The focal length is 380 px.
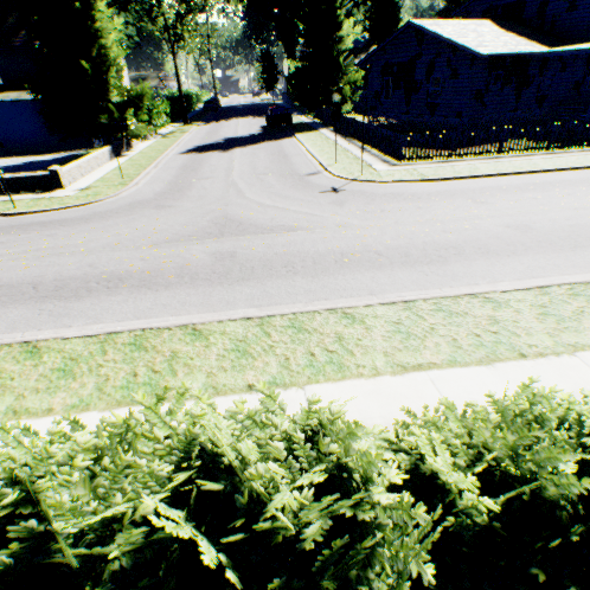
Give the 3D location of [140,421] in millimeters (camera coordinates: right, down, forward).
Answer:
(-1620, 1330, 3937)

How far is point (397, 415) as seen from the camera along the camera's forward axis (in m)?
4.68

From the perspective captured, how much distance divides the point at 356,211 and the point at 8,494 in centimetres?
1114

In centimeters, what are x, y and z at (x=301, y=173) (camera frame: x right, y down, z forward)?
(31, -560, 1785)

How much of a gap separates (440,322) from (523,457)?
350 cm

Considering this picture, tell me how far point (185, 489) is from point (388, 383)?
10.3 feet

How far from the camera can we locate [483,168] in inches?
639

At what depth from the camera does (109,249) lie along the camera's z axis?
10.5m

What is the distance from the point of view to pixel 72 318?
293 inches

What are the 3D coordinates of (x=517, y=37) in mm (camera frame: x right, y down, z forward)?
(14739, -17025, 25749)

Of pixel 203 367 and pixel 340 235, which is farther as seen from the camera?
pixel 340 235

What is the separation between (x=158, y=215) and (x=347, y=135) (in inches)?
742

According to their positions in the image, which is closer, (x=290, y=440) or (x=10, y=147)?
(x=290, y=440)

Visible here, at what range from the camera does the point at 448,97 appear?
25.2 m

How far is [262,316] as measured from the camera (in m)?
6.87

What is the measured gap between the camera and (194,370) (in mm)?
5655

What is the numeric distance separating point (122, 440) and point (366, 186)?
13.7 metres

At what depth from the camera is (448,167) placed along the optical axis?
16781 millimetres

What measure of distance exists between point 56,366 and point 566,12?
36871 mm

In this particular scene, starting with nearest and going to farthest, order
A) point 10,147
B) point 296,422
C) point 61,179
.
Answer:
point 296,422
point 61,179
point 10,147

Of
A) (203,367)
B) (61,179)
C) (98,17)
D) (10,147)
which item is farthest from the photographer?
(10,147)

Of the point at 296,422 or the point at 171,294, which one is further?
the point at 171,294

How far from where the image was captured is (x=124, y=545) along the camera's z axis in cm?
252
